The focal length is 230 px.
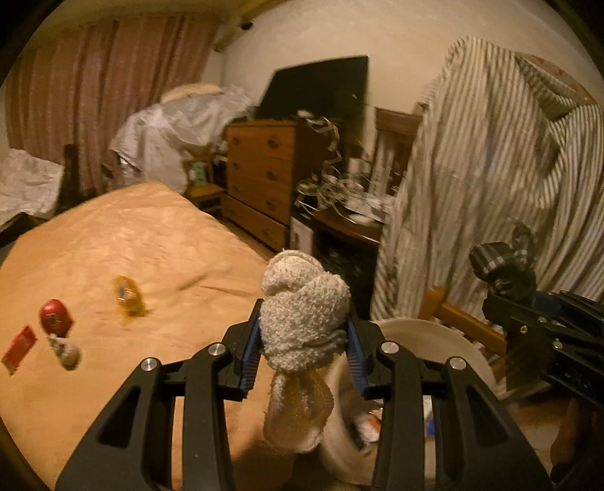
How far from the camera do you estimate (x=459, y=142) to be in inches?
21.14

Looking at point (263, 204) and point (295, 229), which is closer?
point (295, 229)

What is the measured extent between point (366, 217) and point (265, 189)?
2.286ft

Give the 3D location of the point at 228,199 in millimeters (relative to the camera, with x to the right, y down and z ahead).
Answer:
(-626, -401, 1791)

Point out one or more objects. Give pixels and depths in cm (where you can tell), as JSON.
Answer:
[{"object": "fluffy white terry sock", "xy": [302, 321], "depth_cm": 8.9}, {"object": "round white plastic bin", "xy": [434, 332], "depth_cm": 32.0}, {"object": "red round wrapper", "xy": [54, 315]}, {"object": "yellow crinkled wrapper", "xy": [126, 294], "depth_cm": 31.0}, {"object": "flat red packet", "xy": [19, 347]}, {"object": "small crumpled grey wad", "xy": [68, 353]}]

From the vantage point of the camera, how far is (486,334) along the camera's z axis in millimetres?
317

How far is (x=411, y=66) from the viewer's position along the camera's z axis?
0.87 metres

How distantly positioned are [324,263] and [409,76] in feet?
3.71

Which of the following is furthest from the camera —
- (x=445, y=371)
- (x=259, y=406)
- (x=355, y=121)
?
(x=355, y=121)

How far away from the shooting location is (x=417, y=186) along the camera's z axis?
678 millimetres

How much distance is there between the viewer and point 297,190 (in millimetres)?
1224

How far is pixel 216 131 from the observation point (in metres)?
1.71

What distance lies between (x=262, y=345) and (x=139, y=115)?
2.50 meters

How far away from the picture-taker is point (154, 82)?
159.4 centimetres

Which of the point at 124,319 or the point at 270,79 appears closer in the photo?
the point at 124,319

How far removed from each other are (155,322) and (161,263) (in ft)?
0.62

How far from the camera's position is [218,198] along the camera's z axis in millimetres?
1855

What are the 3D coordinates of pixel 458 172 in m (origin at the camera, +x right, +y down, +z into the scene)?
(0.460, -0.230, 0.556)
